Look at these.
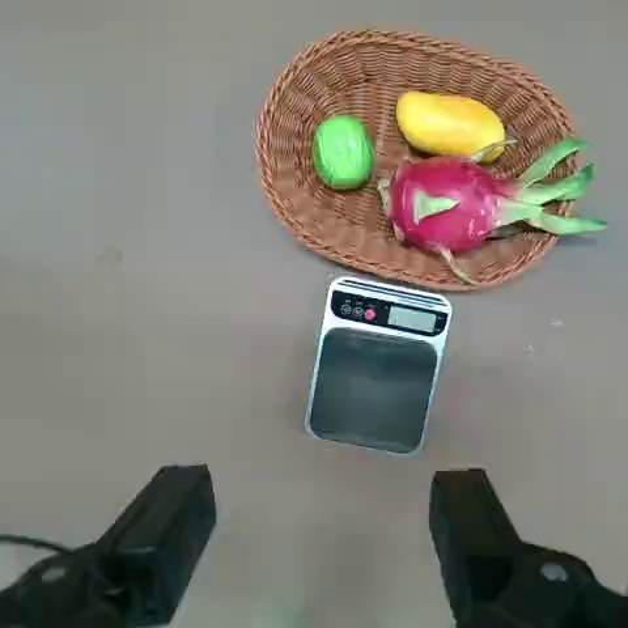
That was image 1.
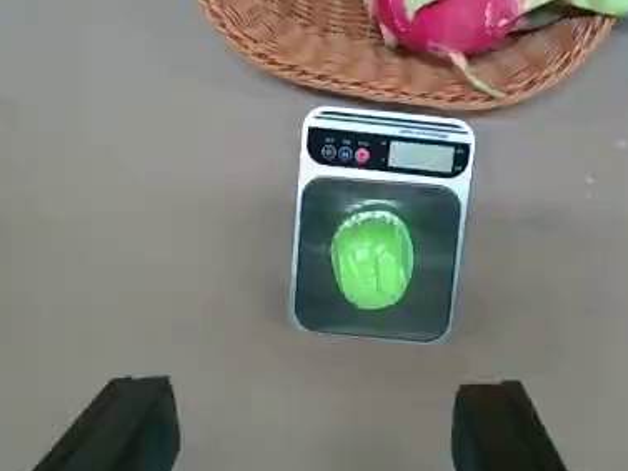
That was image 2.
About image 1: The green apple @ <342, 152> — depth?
It's roughly 52.0 cm from the lens.
